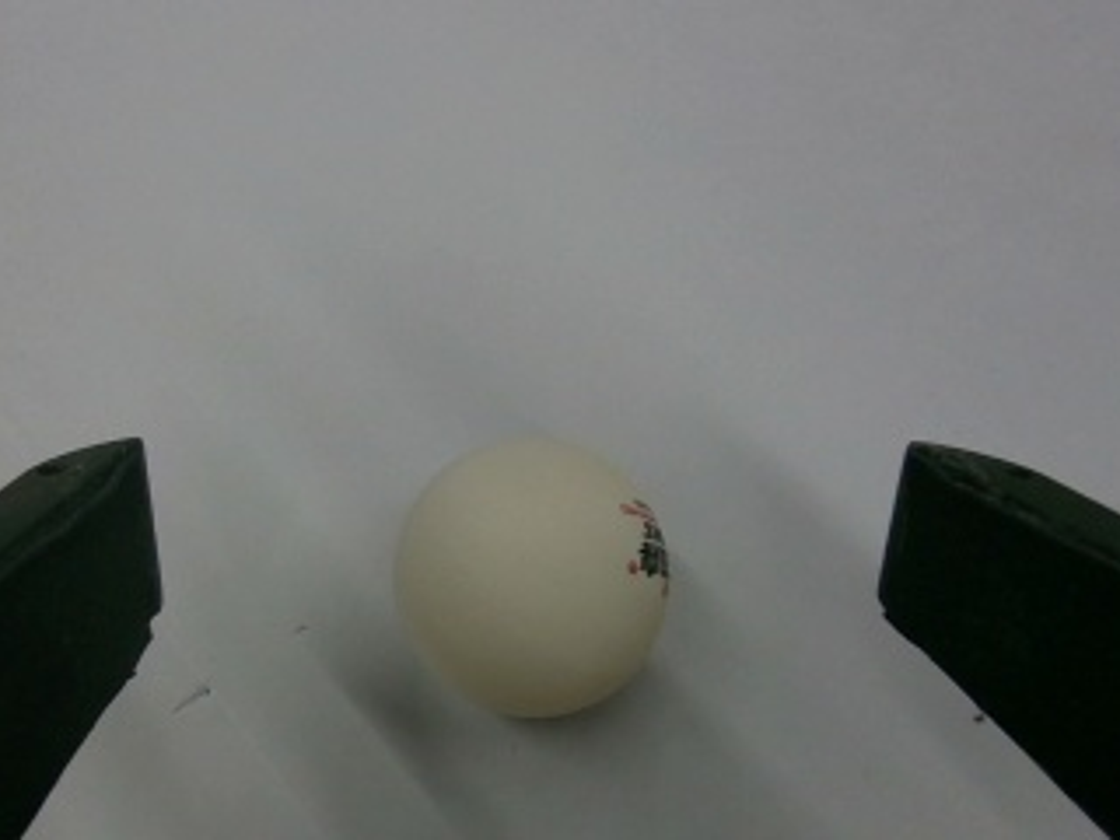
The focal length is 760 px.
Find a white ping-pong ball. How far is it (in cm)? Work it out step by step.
Pixel: (537, 579)
Edge pixels: (415, 512), (653, 644)
Apparent span = sqrt((653 - 415)**2 + (644 - 512)**2) = 272 px
Actual span ~ 3.6 cm
Depth = focal length * actual span / apparent span = 760 * 3.6 / 272 = 10.1 cm
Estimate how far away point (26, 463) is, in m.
0.13
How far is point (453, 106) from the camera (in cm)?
18.1
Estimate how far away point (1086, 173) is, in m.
0.18
